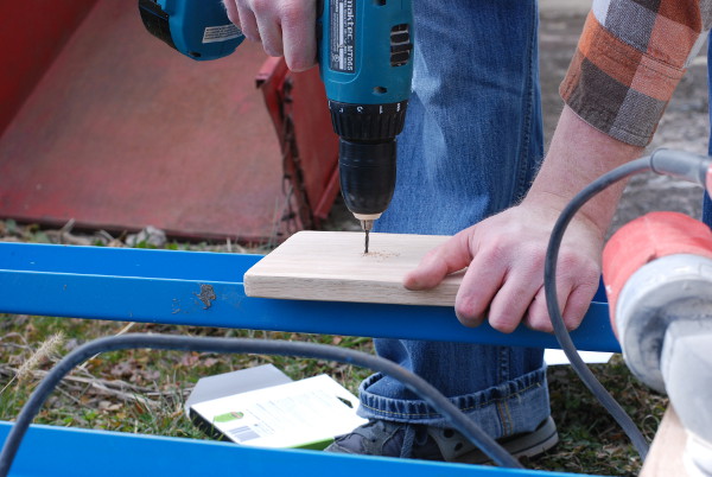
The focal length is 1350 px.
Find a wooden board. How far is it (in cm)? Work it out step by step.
Pixel: (347, 269)
Edges: (249, 269), (461, 272)
Apparent size = sqrt((461 - 249)^2 + (272 - 269)^2) = 212 px
Physical size ≈ 18.5 cm
Depth = focal length * physical size / apparent size = 1350 * 18.5 / 212 = 117.8 cm
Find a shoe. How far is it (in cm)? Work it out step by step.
Pixel: (436, 443)
Edges: (326, 447), (557, 440)
Apparent size = sqrt((557 - 326)^2 + (447 - 440)^2) = 231 px
Physical size ≈ 24.3 cm
Depth = focal length * physical size / apparent size = 1350 * 24.3 / 231 = 142.0 cm
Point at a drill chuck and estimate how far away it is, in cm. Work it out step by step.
Pixel: (367, 176)
Edges: (367, 142), (367, 220)
Apparent size = 220 - 142 = 78 px
Physical size ≈ 6.8 cm
Depth = focal length * physical size / apparent size = 1350 * 6.8 / 78 = 117.7 cm
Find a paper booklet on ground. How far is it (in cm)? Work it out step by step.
Pixel: (281, 415)
Edges: (194, 420), (355, 411)
Apparent size = sqrt((355 - 194)^2 + (420 - 411)^2) = 161 px
Physical size ≈ 17.9 cm
Depth = focal length * physical size / apparent size = 1350 * 17.9 / 161 = 150.1 cm
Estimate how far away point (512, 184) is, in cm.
145.3
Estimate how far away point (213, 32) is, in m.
1.37
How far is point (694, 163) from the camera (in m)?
0.83
